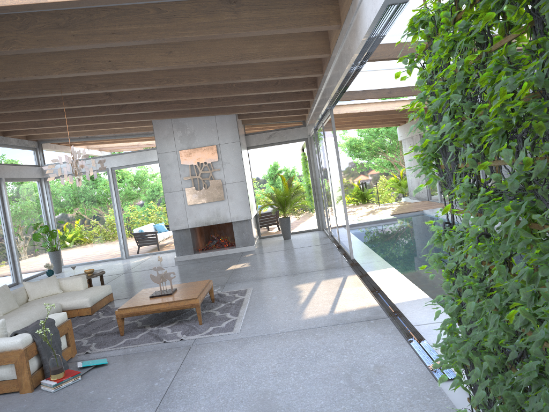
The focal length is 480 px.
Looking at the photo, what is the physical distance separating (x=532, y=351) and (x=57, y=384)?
423cm

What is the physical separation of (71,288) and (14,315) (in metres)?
1.39

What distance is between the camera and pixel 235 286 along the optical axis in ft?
25.6

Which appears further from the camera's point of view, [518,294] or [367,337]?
[367,337]

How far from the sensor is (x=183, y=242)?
11843mm

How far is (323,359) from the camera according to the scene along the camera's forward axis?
13.8 feet

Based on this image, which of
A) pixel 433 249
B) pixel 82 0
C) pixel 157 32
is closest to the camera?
pixel 82 0

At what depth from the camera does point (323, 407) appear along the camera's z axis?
3.36 metres

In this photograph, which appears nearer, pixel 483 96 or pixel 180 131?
pixel 483 96

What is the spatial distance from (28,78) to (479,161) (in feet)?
20.2

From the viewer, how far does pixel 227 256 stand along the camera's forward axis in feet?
37.0

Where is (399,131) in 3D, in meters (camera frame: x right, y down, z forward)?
(5.30, -3.16, 20.21)

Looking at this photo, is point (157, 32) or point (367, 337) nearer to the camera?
point (367, 337)

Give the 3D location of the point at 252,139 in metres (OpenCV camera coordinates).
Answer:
(-0.64, -1.89, 13.60)

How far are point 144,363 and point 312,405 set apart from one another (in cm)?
212

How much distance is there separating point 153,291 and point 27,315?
170cm

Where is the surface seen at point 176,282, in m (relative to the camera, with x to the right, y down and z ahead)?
(-1.85, 1.44, 8.92)

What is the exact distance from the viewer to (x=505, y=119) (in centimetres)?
166

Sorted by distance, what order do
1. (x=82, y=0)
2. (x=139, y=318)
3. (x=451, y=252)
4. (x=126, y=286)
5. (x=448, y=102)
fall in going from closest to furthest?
(x=448, y=102) < (x=451, y=252) < (x=82, y=0) < (x=139, y=318) < (x=126, y=286)

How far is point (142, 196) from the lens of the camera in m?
13.8

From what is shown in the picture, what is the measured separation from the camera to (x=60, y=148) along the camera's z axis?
13.8 metres

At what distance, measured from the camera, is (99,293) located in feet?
25.0

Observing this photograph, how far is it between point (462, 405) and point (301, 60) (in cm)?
557
